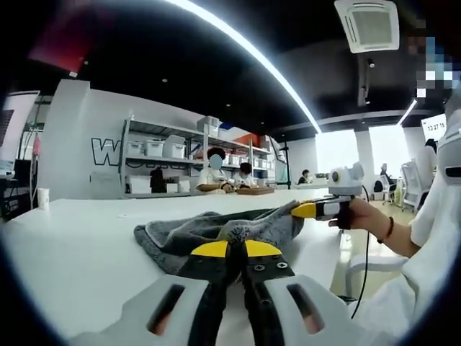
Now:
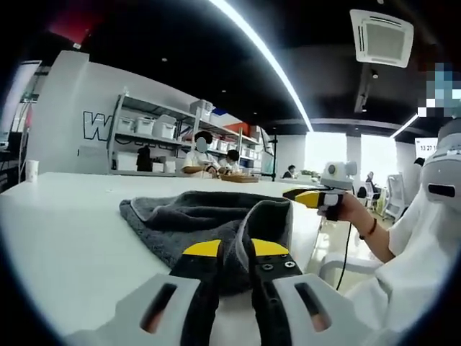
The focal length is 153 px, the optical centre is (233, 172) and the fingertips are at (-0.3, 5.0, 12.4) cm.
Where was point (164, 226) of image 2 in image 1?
[180, 250]
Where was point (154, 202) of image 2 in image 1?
[169, 226]
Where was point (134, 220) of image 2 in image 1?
[149, 246]
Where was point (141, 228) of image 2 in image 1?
[157, 253]
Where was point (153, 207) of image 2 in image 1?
[168, 231]
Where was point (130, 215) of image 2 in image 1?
[145, 241]
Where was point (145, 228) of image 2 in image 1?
[161, 253]
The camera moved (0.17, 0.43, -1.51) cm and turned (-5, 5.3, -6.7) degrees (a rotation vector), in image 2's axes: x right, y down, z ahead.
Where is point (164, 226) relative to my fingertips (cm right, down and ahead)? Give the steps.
Match in image 1: (180, 250)
Lens distortion: too large to triangulate
Estimated depth ~ 20.7 cm
Right of the camera ~ -10.5 cm
Down from the camera ~ 8.3 cm
From the fingertips = (right, down, depth) - fingertips = (-10.5, 8.3, 20.7) - (-0.3, 5.0, 12.4) = (-10.2, 3.3, 8.3) cm
Would the fingertips close on that exact spot? no
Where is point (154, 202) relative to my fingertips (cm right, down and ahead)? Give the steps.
Match in image 1: (169, 226)
Lens distortion: too large to triangulate
Estimated depth ~ 31.2 cm
Right of the camera ~ -18.0 cm
Down from the camera ~ 6.9 cm
From the fingertips = (right, down, depth) - fingertips = (-18.0, 6.9, 31.2) - (-0.3, 5.0, 12.4) = (-17.7, 1.9, 18.8) cm
Would the fingertips close on that exact spot? no
